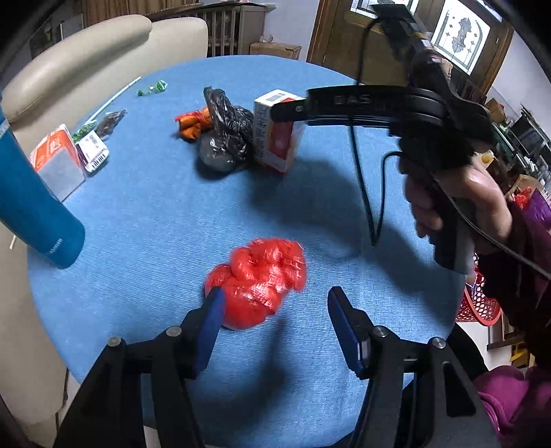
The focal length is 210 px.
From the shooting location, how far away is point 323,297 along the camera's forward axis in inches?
7.03

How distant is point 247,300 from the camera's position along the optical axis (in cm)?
13.3

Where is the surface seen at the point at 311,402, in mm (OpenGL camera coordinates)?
(30, -136, -133)

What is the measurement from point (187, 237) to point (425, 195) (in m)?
0.208

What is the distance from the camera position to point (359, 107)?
10.7 cm

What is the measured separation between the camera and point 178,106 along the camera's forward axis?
304 millimetres

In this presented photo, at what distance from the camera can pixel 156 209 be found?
20.0 cm

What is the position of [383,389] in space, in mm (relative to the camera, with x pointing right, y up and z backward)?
(34, -48, -47)

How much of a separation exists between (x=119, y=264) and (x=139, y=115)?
29.9 cm

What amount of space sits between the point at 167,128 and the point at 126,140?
0.248ft

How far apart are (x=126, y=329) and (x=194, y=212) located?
0.441 ft

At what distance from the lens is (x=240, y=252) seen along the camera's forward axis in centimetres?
15.1

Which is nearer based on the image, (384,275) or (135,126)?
(384,275)

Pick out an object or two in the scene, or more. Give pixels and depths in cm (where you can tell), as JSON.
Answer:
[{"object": "blue table", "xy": [154, 207], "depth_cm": 20.1}, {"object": "crumpled red net bag", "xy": [260, 276]}, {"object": "red basket", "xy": [476, 299]}]

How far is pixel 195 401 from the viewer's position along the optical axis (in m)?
0.122

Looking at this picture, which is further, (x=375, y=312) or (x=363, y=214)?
(x=363, y=214)

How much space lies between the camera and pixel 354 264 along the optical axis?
19.7 centimetres
